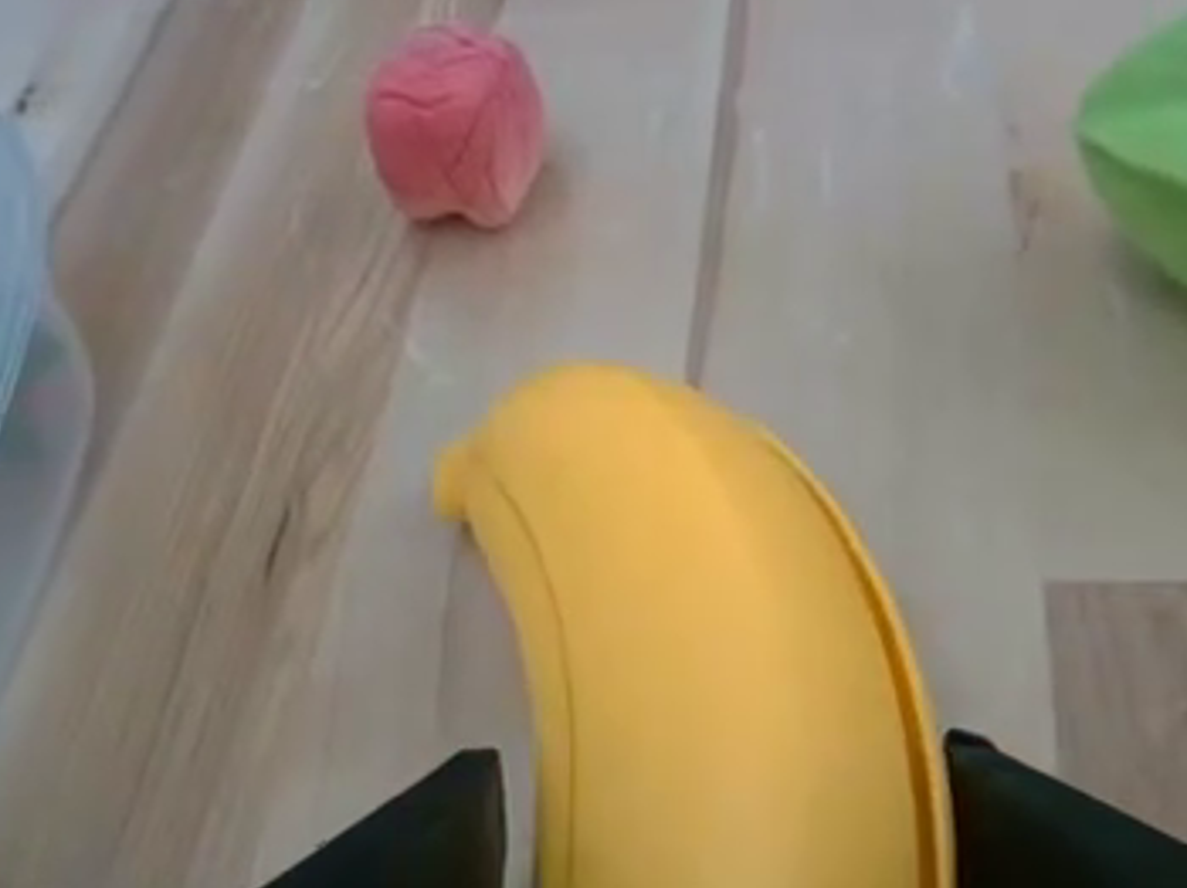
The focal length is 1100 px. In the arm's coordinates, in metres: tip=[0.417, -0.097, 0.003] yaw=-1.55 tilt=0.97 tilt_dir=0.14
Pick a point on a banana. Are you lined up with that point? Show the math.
Banana: at (744, 811)
Spot straight below the gripper: (709, 792)
Gap right in the picture ≈ 0.005 m
Gap up in the picture ≈ -0.008 m
Picture right, in the arm's axes = (cos(yaw), sin(yaw)) = (cos(-1.55), sin(-1.55)) = (0.021, -1.000)
Picture up, in the arm's axes = (-sin(yaw), cos(yaw)) = (1.000, 0.021)
Move = gap right * picture right + gap up * picture up = 0.005 * (0.021, -1.000) + (-0.008) * (1.000, 0.021) = (-0.008, -0.005) m
Target = tip + move = (0.417, -0.097) + (-0.008, -0.005) = (0.409, -0.102) m
Length of the move = sqrt((-0.008)^2 + (-0.005)^2) = 0.009 m
Lined up (within 0.02 m)? 0.009 < 0.02, so yes
